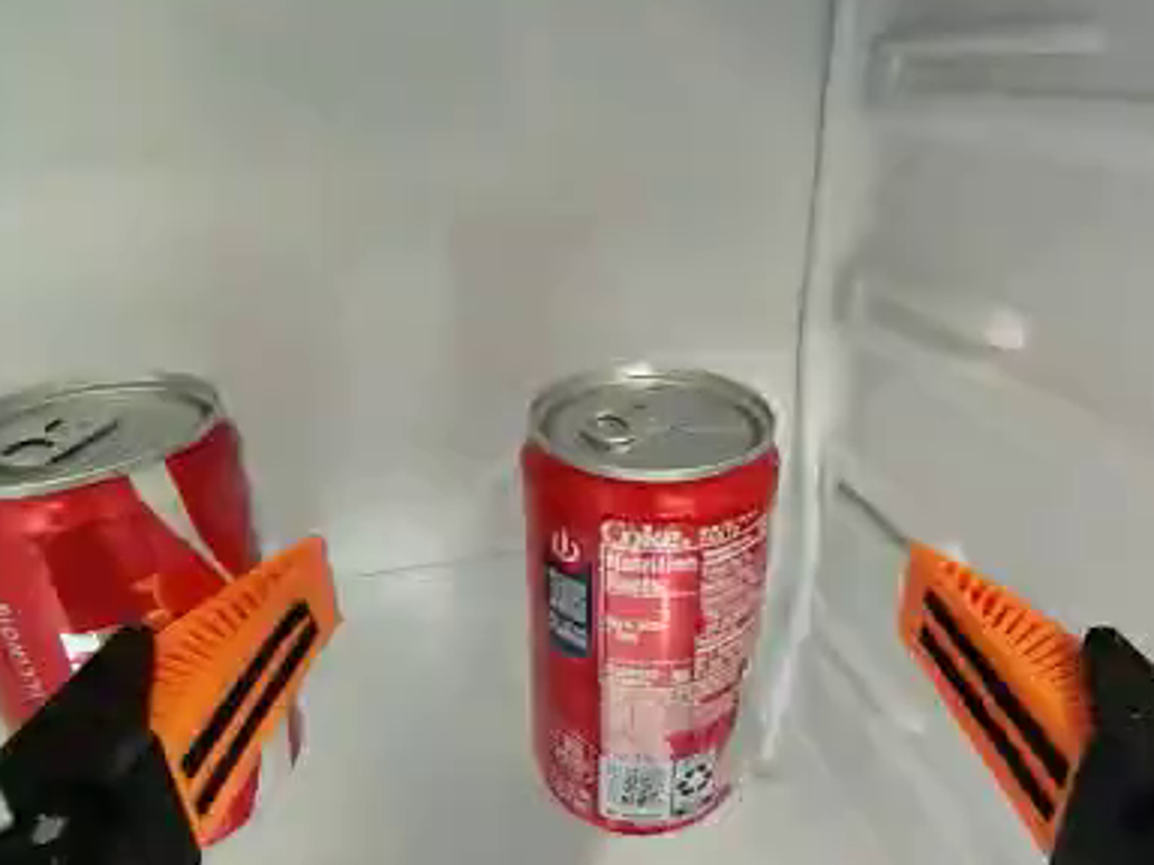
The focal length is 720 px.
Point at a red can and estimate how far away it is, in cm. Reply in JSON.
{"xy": [647, 461], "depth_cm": 14.2}
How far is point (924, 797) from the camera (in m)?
0.291
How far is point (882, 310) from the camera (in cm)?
28.7
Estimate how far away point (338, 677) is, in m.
0.301
